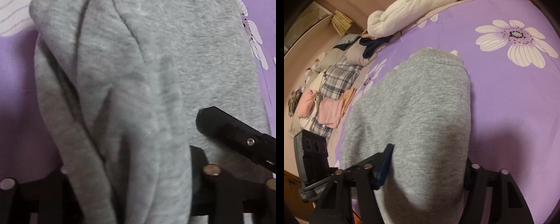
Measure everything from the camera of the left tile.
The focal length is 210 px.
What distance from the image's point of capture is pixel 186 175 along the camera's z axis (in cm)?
7.5

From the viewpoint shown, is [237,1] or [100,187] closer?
[100,187]

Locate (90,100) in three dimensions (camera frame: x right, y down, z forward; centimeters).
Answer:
(-1.8, -0.4, 8.0)

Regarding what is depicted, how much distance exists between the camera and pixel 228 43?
0.15 metres

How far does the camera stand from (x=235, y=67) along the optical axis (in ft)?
0.49

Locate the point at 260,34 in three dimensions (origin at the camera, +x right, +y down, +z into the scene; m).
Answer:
(0.331, -0.195, 0.465)

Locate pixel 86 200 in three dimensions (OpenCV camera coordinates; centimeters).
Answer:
(-2.0, 3.5, 7.5)

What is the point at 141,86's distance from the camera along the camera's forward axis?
0.251 feet

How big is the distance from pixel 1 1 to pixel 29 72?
5.8 centimetres

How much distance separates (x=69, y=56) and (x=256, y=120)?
0.14 m

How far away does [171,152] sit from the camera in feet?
0.25

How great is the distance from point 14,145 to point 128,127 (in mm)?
68

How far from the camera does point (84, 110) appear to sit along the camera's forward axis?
0.08m

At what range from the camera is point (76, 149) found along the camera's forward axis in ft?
0.26

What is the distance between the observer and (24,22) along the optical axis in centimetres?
11.5

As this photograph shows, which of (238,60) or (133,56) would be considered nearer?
(133,56)

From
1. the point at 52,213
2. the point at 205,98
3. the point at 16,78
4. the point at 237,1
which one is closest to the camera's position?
the point at 52,213

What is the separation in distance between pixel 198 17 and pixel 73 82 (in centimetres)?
11.3

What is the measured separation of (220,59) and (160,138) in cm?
10.3

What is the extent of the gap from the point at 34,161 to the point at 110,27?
0.08m

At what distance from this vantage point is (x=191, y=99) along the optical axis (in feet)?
0.44

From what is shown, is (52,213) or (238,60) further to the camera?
(238,60)

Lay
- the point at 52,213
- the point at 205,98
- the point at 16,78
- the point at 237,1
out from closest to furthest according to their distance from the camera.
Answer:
1. the point at 52,213
2. the point at 16,78
3. the point at 205,98
4. the point at 237,1
